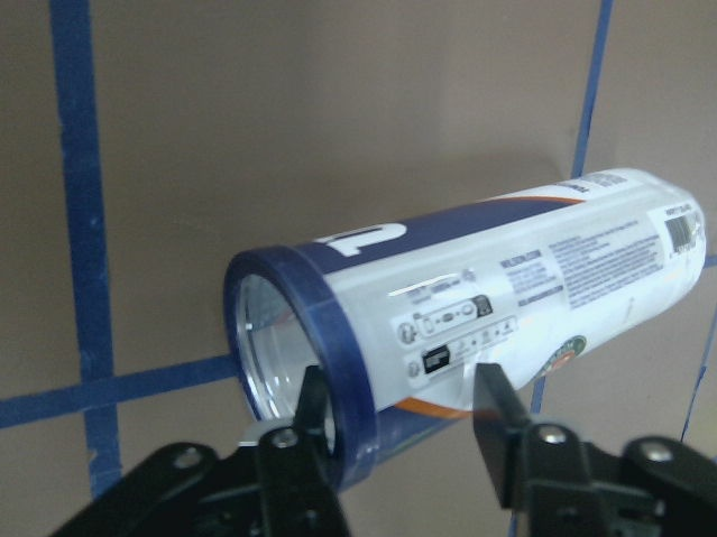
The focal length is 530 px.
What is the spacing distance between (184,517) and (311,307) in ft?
0.182

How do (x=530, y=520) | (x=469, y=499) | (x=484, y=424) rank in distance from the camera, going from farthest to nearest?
(x=469, y=499), (x=484, y=424), (x=530, y=520)

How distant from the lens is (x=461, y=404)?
15.9 cm

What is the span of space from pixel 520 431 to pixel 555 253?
8.4 centimetres

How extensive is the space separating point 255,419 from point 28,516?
77 millimetres

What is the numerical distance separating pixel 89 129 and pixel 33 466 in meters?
0.108

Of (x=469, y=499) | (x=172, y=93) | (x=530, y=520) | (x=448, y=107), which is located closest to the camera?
(x=530, y=520)

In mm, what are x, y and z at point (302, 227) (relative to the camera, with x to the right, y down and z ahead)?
(-21, -16, 199)

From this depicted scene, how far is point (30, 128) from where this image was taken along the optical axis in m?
0.145

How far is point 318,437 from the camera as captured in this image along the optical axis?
0.383 feet

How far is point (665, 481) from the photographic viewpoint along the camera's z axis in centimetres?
9.4

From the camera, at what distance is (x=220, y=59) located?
0.167 m

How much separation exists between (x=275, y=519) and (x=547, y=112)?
23.7 centimetres

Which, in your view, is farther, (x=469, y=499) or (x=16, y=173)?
(x=469, y=499)

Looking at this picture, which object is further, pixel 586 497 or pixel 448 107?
pixel 448 107

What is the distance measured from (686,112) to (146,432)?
0.356 metres

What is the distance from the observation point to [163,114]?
16.3 cm

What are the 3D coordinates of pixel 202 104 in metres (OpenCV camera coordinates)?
(-0.050, -0.052, 0.168)

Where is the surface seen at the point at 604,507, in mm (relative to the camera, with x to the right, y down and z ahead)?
(39, 38, 83)

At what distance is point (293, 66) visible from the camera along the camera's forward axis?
0.181m

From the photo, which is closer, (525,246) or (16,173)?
(16,173)

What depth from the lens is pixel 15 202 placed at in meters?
0.147

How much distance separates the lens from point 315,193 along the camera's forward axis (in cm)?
19.9
